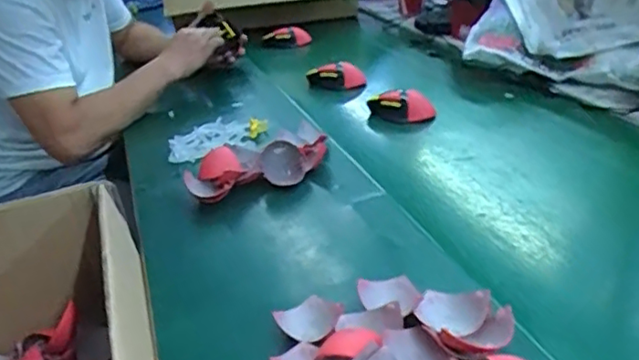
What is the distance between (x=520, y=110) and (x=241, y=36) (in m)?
0.575

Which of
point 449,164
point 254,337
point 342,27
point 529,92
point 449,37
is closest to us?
point 254,337

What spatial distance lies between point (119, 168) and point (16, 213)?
671 mm

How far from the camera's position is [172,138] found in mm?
966

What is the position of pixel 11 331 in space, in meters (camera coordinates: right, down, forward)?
(-0.365, 0.179, 0.722)

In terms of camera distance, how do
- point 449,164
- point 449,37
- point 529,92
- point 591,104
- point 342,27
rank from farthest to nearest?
point 342,27 > point 449,37 > point 529,92 > point 591,104 > point 449,164

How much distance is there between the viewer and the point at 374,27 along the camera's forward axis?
5.221ft

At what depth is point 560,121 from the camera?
100.0cm

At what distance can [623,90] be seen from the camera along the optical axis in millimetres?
889

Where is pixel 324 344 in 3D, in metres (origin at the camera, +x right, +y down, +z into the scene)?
(0.004, 0.136, 0.503)

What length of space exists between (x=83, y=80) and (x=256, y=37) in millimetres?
368

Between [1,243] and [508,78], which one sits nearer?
[1,243]

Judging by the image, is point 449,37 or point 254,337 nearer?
point 254,337

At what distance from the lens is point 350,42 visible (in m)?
1.545

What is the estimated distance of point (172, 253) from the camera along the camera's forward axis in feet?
2.279

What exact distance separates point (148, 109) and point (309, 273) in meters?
0.627

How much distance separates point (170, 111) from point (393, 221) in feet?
1.871

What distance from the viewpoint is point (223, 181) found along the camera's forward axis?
0.762 metres

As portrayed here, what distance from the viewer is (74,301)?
66.5 centimetres

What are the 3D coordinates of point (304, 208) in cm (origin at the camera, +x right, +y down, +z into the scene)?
(-1.8, 3.5, 74.7)

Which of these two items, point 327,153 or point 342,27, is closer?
point 327,153

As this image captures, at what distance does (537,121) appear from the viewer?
1043 millimetres

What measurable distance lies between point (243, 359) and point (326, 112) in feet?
2.195
